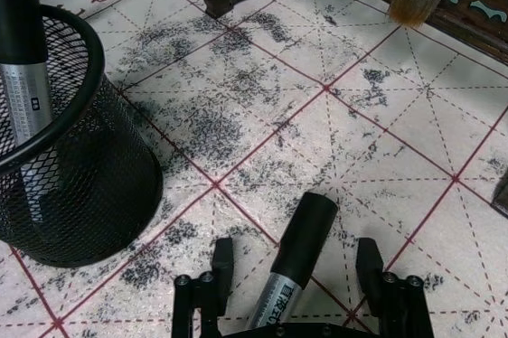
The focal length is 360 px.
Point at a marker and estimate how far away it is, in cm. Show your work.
Location: (302, 242)
Opposite edges: (276, 258), (311, 273)
Apparent span = sqrt((311 - 276)**2 + (273 - 258)**2) = 38 px
Physical span ~ 1.8 cm
Depth = focal length * physical span / apparent span = 360 * 1.8 / 38 = 17.1 cm
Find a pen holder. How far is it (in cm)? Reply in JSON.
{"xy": [97, 179], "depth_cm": 14.9}
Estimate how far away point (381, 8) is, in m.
0.296
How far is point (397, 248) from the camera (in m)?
0.186
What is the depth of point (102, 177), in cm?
15.1
